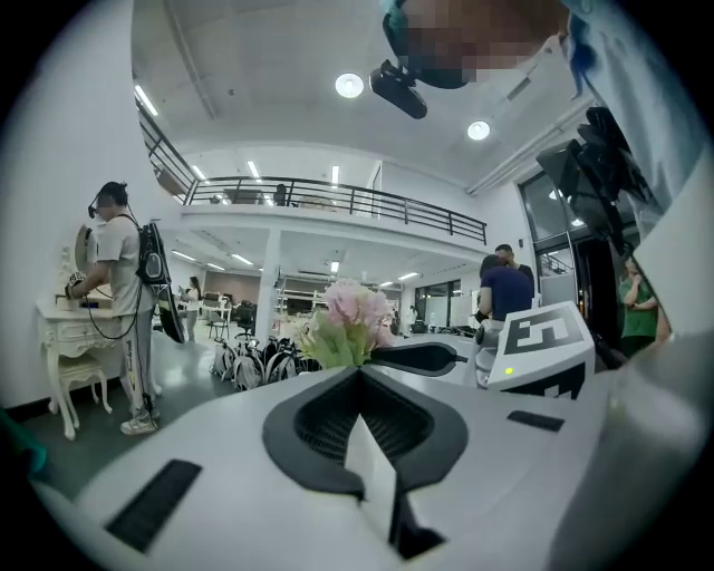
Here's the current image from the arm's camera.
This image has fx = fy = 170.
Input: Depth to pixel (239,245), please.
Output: 4.18 m
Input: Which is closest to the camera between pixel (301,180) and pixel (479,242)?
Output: Pixel (301,180)
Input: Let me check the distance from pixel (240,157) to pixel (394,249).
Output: 5.73 m
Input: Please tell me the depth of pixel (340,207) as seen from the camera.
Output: 3.27 m
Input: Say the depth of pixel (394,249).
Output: 3.46 m
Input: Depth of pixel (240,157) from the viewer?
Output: 4.04 m
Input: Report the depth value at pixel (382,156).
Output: 3.57 m
